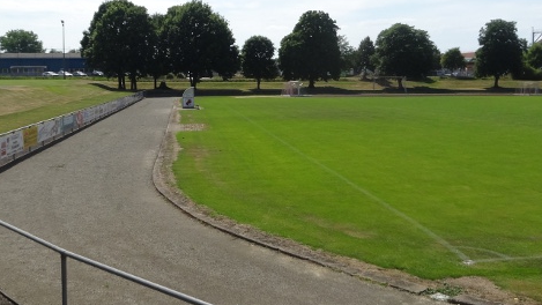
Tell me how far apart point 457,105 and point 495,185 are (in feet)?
165

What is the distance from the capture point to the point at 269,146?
30951mm

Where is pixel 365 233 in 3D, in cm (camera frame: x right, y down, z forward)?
(196, 170, 1386)

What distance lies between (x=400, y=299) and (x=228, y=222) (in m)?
5.71

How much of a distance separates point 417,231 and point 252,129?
2637 centimetres

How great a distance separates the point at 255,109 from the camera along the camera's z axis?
62.9 m

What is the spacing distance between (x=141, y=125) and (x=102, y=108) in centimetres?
676

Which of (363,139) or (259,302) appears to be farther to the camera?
(363,139)

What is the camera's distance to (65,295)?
7263mm

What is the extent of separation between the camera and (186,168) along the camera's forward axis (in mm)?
23382

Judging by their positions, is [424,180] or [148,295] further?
[424,180]

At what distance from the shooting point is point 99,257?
11699mm

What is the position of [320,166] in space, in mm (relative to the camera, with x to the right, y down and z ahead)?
(1771, 524, 23909)

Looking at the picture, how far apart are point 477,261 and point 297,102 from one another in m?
66.7

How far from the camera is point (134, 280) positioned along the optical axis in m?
5.96

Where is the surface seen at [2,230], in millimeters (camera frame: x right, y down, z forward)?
(-5471, 1594, 12846)

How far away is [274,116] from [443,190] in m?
34.5

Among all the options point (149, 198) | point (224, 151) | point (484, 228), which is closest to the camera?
point (484, 228)

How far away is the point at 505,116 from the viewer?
51.6 m

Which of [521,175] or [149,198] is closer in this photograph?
[149,198]

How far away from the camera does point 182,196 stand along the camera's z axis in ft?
58.0

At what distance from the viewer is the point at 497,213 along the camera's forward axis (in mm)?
16207

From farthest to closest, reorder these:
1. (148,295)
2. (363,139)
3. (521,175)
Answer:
(363,139) → (521,175) → (148,295)
